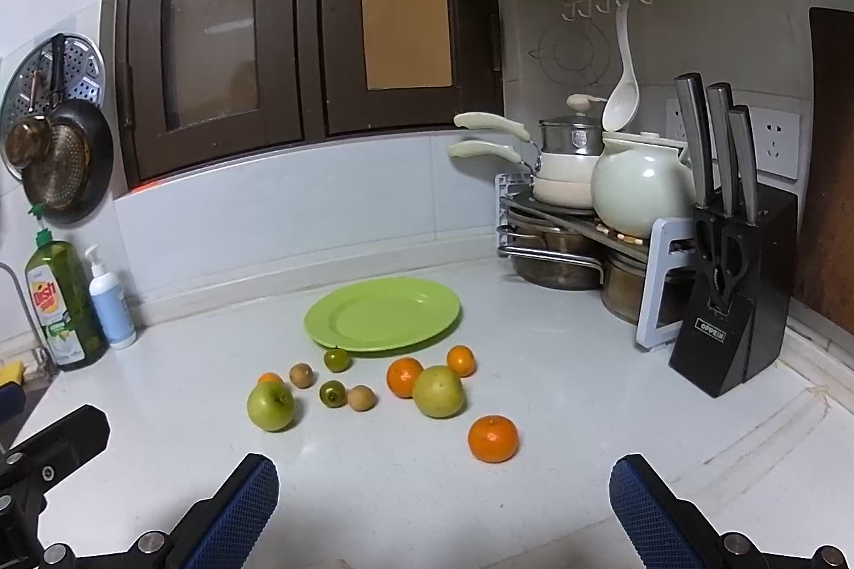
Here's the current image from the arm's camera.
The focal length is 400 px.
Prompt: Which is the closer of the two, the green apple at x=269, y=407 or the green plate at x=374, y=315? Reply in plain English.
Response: Of the two, the green apple at x=269, y=407 and the green plate at x=374, y=315, the one nearest the camera is the green apple.

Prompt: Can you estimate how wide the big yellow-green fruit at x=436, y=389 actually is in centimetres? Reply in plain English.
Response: The width across the big yellow-green fruit at x=436, y=389 works out to 4.8 centimetres.

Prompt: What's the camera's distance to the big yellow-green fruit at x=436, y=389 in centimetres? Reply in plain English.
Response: From the lens, the big yellow-green fruit at x=436, y=389 is about 37.1 centimetres away.

